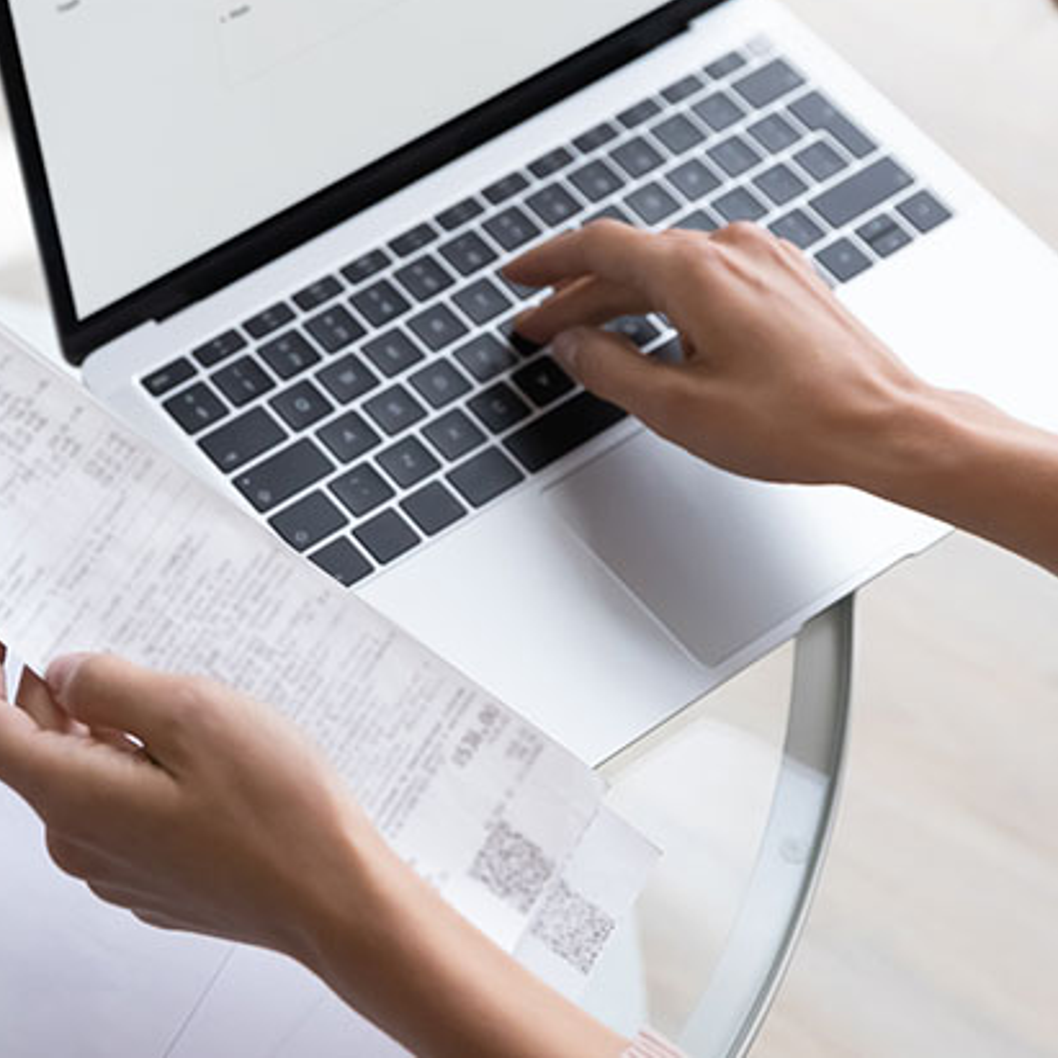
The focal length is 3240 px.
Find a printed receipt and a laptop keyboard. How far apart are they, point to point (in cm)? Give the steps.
Printed receipt: pixel (166, 580), depth ~ 96.4 cm
Laptop keyboard: pixel (444, 343), depth ~ 108.6 cm
Offset across the image ~ 12.0 cm
Depth offset = 108.6 - 96.4 = 12.2 cm
Straight-line distance = sqrt(offset across the image**2 + depth offset**2) = sqrt(12.0**2 + 12.2**2) = 17.1 cm
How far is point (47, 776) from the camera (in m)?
0.896
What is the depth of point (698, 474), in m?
1.067
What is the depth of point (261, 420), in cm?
106.4
